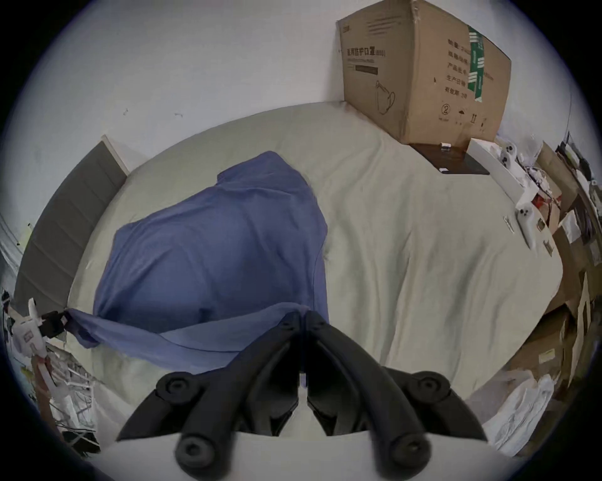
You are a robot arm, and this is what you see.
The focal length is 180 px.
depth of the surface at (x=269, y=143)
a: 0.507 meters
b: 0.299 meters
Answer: a: 0.507 meters
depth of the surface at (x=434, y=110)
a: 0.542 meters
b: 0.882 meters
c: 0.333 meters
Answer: c: 0.333 meters
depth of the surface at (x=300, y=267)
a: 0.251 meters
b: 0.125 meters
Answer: a: 0.251 meters
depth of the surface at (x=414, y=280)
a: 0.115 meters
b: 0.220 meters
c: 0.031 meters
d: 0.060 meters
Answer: b: 0.220 meters
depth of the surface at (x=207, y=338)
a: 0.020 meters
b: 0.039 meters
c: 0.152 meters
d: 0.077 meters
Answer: c: 0.152 meters
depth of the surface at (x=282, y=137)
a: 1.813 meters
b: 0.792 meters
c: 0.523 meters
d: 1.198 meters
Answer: c: 0.523 meters
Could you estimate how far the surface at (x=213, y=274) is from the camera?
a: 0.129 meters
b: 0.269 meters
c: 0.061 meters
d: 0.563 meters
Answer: b: 0.269 meters
